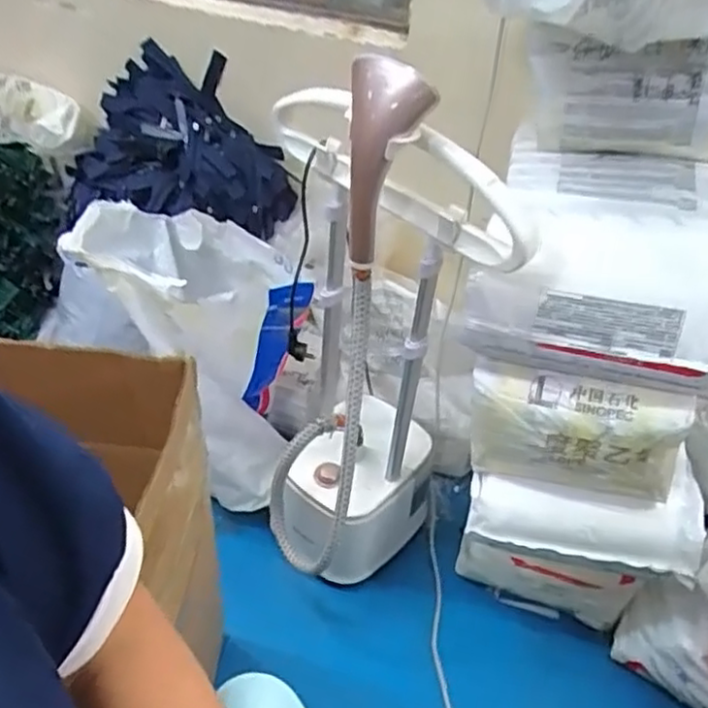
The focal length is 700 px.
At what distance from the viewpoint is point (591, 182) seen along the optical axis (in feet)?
3.312

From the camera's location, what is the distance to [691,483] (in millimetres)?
1116

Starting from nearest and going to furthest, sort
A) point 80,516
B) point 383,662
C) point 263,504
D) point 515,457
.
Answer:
point 80,516, point 515,457, point 383,662, point 263,504

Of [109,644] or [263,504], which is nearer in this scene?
[109,644]

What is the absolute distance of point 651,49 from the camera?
0.885 meters

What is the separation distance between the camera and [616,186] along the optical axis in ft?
3.238

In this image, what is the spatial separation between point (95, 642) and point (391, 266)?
1177 mm

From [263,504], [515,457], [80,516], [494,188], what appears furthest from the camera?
[263,504]

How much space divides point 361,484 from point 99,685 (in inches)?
38.82

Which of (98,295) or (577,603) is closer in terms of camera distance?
(577,603)

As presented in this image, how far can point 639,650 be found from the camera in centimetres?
120.9

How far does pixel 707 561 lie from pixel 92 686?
40.03 inches

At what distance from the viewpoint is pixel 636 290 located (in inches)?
35.89

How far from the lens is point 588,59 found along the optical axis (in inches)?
37.88

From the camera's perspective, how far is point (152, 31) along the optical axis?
127.9 cm

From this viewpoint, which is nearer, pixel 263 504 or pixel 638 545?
pixel 638 545

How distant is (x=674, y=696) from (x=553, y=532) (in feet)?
1.341

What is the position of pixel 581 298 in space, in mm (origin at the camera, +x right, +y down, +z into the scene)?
(303, -74, 922)

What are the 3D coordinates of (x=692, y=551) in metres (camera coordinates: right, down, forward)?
(0.531, 0.309, 1.057)

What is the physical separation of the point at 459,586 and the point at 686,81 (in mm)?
947

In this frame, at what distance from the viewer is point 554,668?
1.256m

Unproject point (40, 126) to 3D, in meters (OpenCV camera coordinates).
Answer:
(-0.572, -0.413, 1.316)

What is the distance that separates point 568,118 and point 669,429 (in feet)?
1.553
